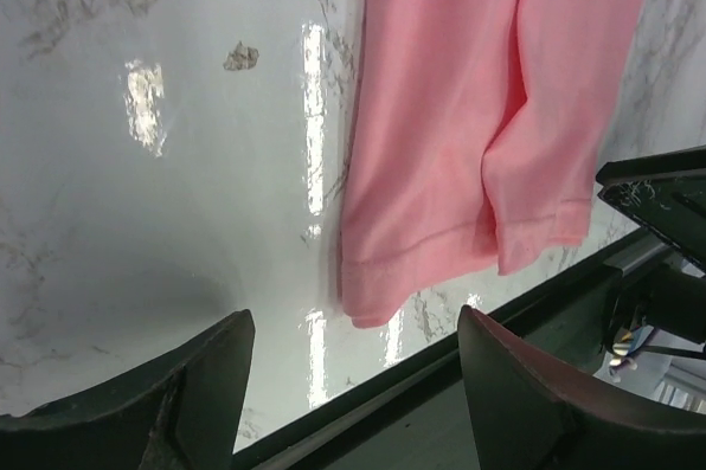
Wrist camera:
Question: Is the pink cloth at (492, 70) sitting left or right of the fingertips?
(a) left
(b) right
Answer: b

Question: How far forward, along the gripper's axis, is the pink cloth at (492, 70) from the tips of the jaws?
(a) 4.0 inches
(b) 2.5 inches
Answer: a

